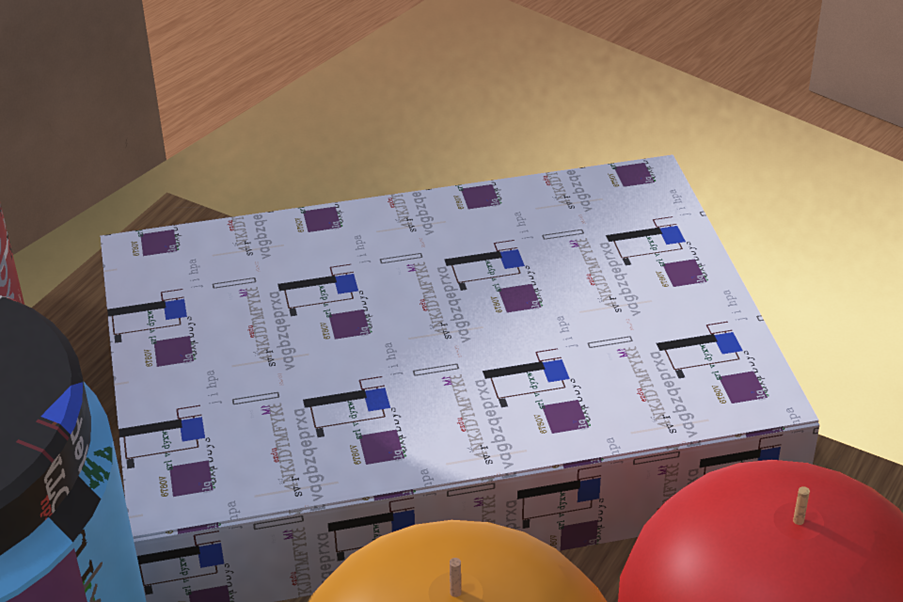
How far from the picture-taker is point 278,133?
0.636 meters

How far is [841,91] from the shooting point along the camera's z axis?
225.1 centimetres

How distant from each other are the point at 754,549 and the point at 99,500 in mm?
148

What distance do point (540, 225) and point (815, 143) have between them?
0.483 ft

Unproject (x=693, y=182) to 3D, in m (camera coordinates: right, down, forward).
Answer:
(0.089, -0.044, 0.609)

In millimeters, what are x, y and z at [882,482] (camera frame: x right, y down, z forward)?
(128, 54, 494)

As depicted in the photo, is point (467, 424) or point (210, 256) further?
point (210, 256)

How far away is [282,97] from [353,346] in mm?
193

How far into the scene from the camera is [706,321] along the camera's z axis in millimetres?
497

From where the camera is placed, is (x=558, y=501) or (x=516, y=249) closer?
(x=558, y=501)

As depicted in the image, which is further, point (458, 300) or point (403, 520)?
point (458, 300)

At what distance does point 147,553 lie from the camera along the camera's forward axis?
1.442ft

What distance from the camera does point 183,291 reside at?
1.676 feet

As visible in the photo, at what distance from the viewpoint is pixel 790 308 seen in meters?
0.555

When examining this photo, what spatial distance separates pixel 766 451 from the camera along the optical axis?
1.533 feet

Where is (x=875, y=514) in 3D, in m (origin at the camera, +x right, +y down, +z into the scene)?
(0.100, 0.050, 0.391)

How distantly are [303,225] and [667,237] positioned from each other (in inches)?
4.59

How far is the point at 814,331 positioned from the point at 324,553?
7.42 inches

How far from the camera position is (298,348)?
490 mm

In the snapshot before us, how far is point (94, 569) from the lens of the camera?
0.338 metres

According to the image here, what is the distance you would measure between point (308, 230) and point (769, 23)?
1999 millimetres
